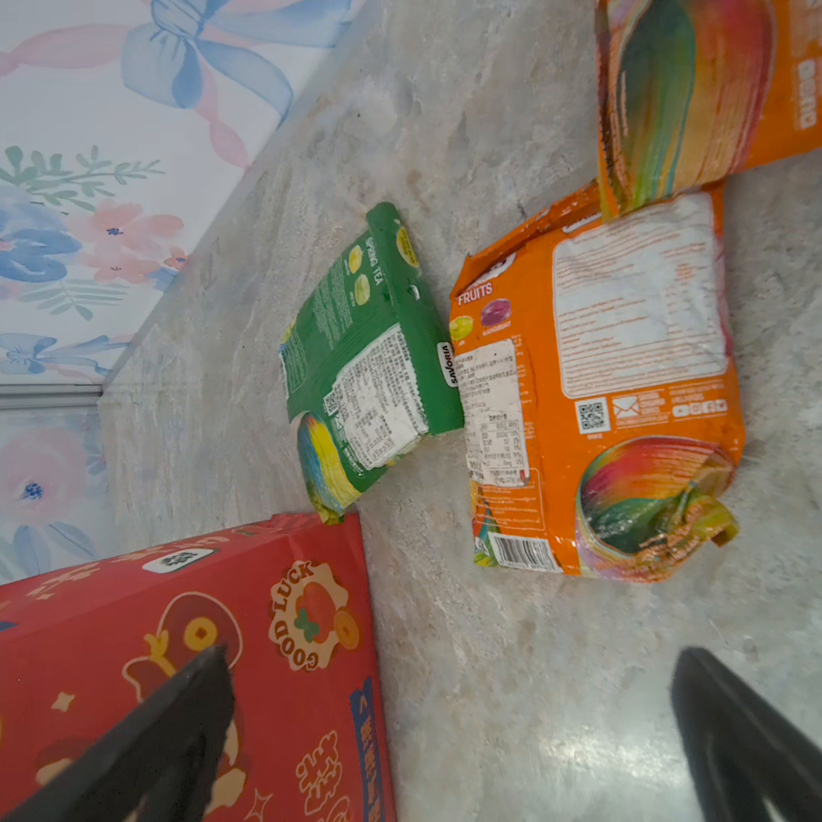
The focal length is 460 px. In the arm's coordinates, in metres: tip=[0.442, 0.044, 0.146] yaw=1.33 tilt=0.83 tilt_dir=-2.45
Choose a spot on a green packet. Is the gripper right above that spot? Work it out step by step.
Green packet: at (373, 357)
Where the gripper would land: (626, 553)
Offset right in the image ≈ -0.135 m
Offset up in the image ≈ 0.077 m
Image right, in the arm's axes = (cos(yaw), sin(yaw)) = (cos(1.33), sin(1.33)) = (0.238, 0.971)
Image up, in the arm's axes = (-sin(yaw), cos(yaw)) = (-0.971, 0.238)
Move = offset right * image right + offset up * image up = -0.135 * (0.238, 0.971) + 0.077 * (-0.971, 0.238) = (-0.107, -0.113) m
New position = tip + move = (0.442, 0.044) + (-0.107, -0.113) = (0.335, -0.069) m
Distance to move = sqrt((-0.107)^2 + (-0.113)^2) = 0.156 m
Lined up (within 0.02 m)? 0.156 >= 0.02, so no
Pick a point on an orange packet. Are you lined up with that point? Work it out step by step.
Orange packet: at (601, 398)
Where the gripper would land: (626, 553)
Offset right in the image ≈ -0.007 m
Offset up in the image ≈ 0.054 m
Image right, in the arm's axes = (cos(yaw), sin(yaw)) = (cos(1.33), sin(1.33)) = (0.238, 0.971)
Image up, in the arm's axes = (-sin(yaw), cos(yaw)) = (-0.971, 0.238)
Move = offset right * image right + offset up * image up = -0.007 * (0.238, 0.971) + 0.054 * (-0.971, 0.238) = (-0.054, 0.006) m
New position = tip + move = (0.442, 0.044) + (-0.054, 0.006) = (0.388, 0.050) m
Distance to move = sqrt((-0.054)^2 + 0.006^2) = 0.054 m
Lined up (within 0.02 m)? 0.054 >= 0.02, so no
